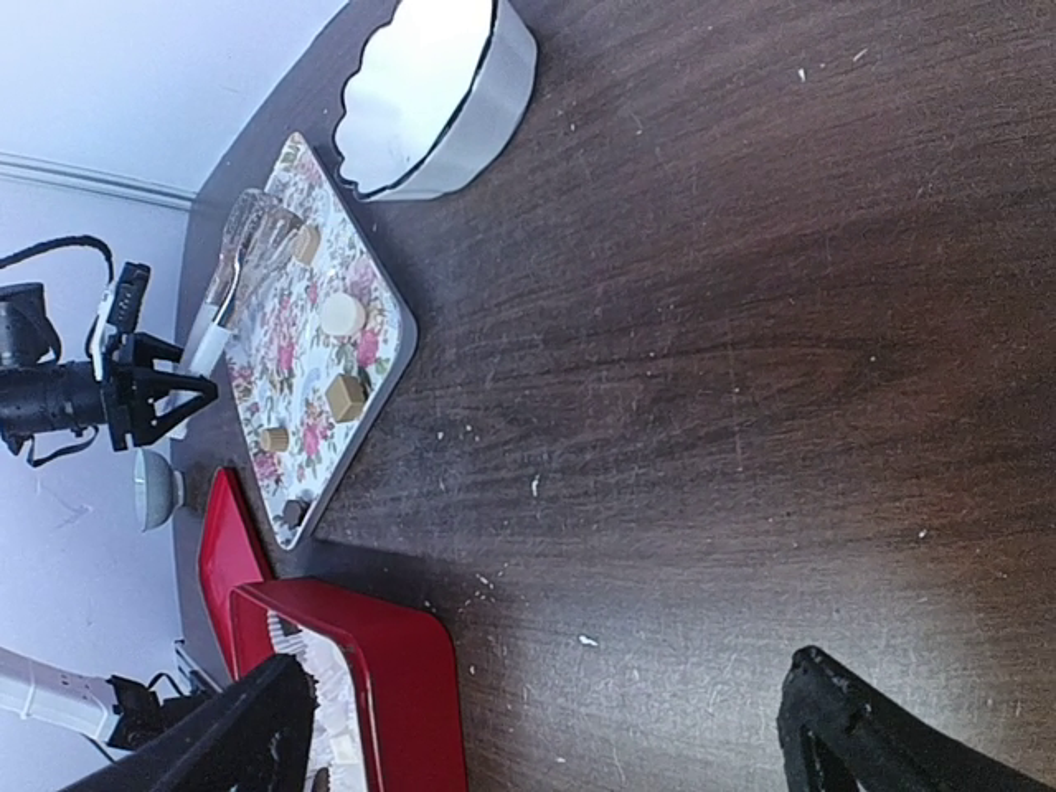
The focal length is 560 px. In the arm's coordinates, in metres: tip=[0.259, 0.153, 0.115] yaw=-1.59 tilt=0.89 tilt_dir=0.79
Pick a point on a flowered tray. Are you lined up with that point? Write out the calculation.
Flowered tray: at (284, 363)
Spot straight below the gripper: (755, 588)
Offset right in the image ≈ -0.349 m
Offset up in the image ≈ 0.128 m
Image right, in the arm's axes = (cos(yaw), sin(yaw)) = (cos(-1.59), sin(-1.59)) = (-0.019, -1.000)
Image up, in the arm's axes = (-sin(yaw), cos(yaw)) = (1.000, -0.019)
Move = offset right · image right + offset up · image up = -0.349 · (-0.019, -1.000) + 0.128 · (1.000, -0.019) = (0.135, 0.347) m
New position = tip + move = (0.259, 0.153) + (0.135, 0.347) = (0.394, 0.500) m
Length of the move = √(0.135² + 0.347²) = 0.372 m
Lined up (within 0.02 m)? 0.372 ≥ 0.02, so no
